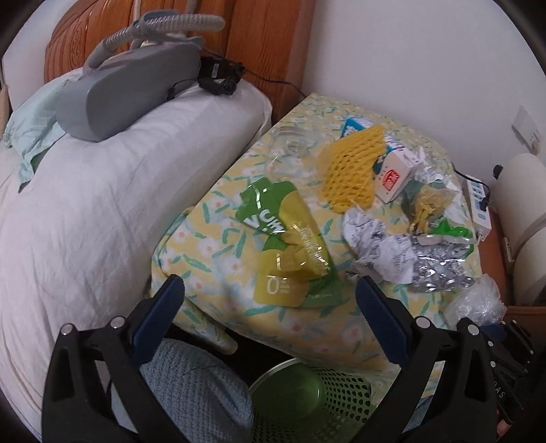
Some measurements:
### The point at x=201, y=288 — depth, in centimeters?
about 16.7 centimeters

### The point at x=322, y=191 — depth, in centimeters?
about 23.0 centimeters

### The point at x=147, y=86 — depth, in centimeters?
about 21.6 centimeters

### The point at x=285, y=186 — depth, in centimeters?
about 17.8 centimeters

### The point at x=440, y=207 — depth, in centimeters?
about 18.7 centimeters

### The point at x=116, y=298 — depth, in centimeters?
about 14.2 centimeters

